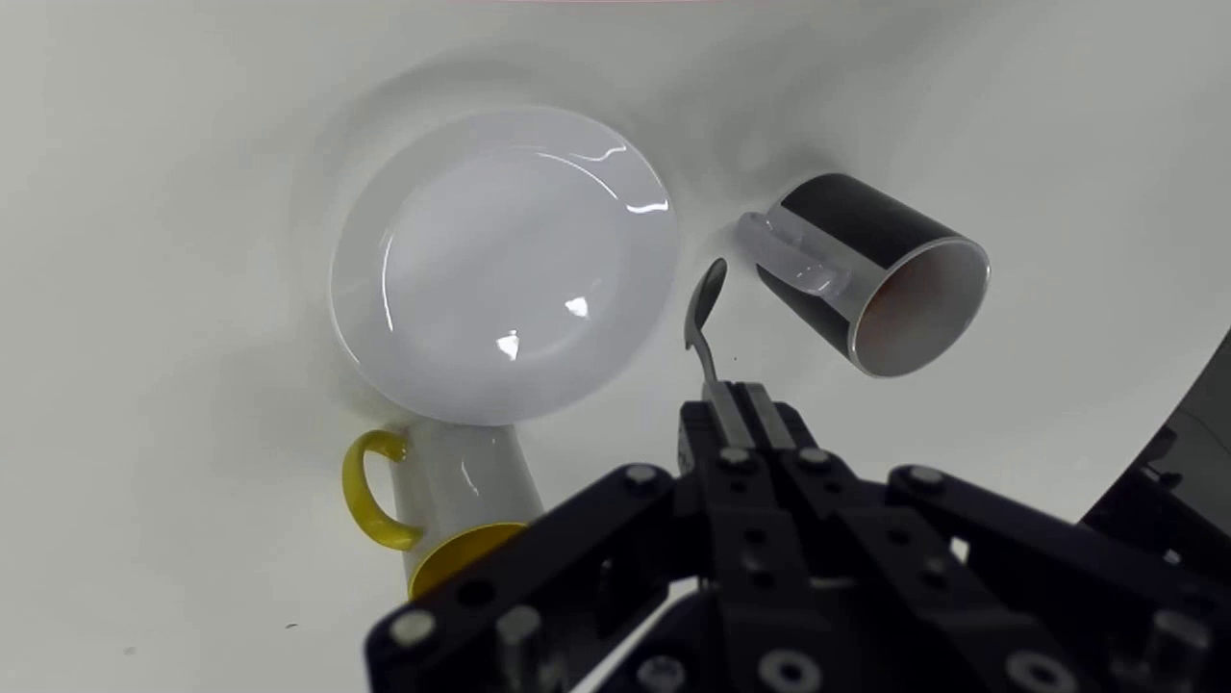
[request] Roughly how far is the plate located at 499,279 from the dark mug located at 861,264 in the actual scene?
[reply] 19.2 centimetres.
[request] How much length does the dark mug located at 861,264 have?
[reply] 13.0 centimetres.
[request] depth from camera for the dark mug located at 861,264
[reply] 34.0 centimetres.
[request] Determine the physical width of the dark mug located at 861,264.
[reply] 8.2 centimetres.
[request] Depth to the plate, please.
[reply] 36.4 centimetres.
